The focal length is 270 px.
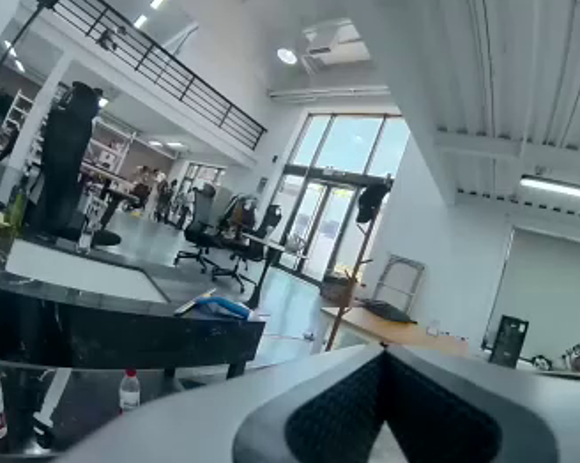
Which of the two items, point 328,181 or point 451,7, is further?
point 328,181

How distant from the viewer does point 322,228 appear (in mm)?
6018

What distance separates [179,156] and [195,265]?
442.1cm

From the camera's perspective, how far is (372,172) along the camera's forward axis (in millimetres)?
5392

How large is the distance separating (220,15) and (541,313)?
9.127 metres

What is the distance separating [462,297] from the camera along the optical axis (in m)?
3.650

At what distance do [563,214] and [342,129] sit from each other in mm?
5070

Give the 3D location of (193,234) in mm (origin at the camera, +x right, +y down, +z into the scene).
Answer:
(-1324, 43, 3828)

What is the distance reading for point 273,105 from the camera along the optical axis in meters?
7.478

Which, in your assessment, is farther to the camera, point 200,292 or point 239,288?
point 239,288

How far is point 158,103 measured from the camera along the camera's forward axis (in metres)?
5.643

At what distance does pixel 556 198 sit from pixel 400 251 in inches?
108.73

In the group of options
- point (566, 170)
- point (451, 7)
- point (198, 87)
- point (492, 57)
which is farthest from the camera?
point (198, 87)

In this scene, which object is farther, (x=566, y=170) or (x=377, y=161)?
(x=377, y=161)

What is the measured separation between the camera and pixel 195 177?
724.3 cm

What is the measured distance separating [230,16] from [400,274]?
279.24 inches

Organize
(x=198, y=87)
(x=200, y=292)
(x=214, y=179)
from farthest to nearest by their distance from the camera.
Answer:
(x=214, y=179), (x=198, y=87), (x=200, y=292)

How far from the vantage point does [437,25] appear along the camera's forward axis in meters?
1.370

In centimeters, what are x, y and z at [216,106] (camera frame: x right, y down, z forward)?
(-194.4, -301.7, 652.0)

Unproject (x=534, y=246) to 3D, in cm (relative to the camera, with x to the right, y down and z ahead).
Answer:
(386.5, 32.8, 312.9)

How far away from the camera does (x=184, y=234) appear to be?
3.860 m

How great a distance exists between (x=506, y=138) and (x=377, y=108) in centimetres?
379.3

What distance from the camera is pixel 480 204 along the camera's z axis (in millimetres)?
3711
